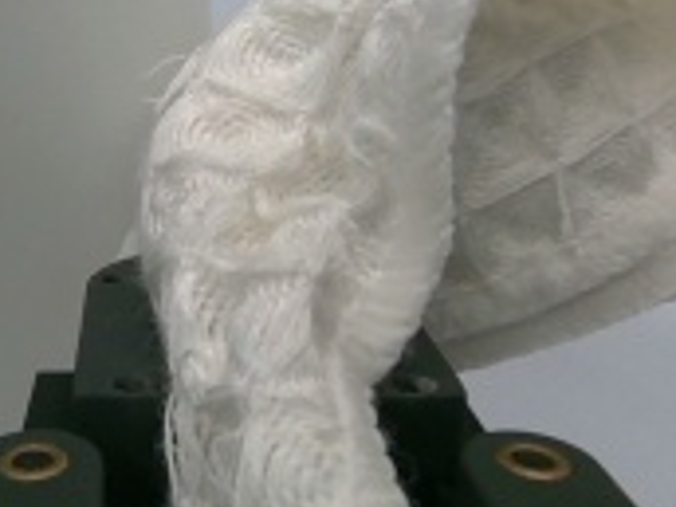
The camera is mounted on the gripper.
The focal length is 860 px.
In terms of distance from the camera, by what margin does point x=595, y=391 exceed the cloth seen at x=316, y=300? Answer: Approx. 146mm
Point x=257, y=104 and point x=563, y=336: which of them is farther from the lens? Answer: Point x=563, y=336
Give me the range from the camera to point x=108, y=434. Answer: Approx. 77mm
